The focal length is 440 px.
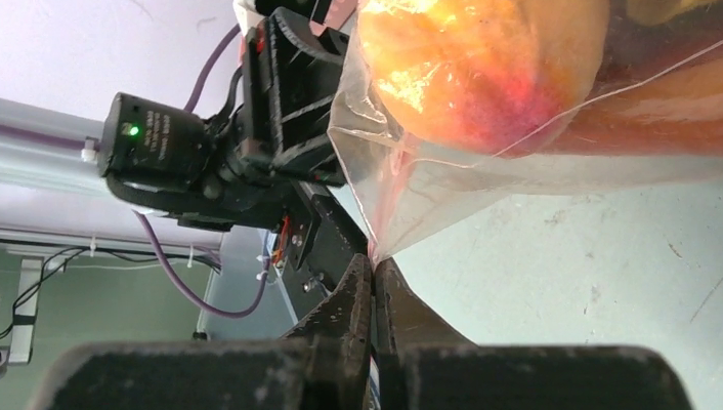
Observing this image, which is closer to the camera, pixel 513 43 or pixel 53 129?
pixel 513 43

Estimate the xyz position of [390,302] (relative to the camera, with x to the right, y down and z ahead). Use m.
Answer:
(0.007, 0.022, 0.098)

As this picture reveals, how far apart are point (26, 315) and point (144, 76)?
1.504ft

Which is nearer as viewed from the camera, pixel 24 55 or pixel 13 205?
pixel 24 55

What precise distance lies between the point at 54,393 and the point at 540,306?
219mm

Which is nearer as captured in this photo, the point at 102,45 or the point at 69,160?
the point at 69,160

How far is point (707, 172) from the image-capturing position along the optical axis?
161mm

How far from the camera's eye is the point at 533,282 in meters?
0.224

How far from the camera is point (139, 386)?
0.033m

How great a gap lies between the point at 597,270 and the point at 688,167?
56 mm

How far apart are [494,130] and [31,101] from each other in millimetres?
777

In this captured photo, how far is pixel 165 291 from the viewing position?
0.864 metres

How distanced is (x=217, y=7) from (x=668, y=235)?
72.1cm

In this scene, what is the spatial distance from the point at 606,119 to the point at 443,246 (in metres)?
0.142

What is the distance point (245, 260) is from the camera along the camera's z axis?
2.298 ft

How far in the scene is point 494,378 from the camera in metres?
0.032

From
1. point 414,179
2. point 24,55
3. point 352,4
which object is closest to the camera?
point 414,179

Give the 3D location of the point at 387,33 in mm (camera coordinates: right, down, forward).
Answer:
(8, -50, 128)

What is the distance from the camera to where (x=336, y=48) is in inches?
10.73

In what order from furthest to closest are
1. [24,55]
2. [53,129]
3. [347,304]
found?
[24,55] → [53,129] → [347,304]

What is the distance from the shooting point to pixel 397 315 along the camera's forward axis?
3.55 inches

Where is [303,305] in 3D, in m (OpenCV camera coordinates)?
(-0.061, 0.107, 0.470)

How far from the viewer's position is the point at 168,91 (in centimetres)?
73.6
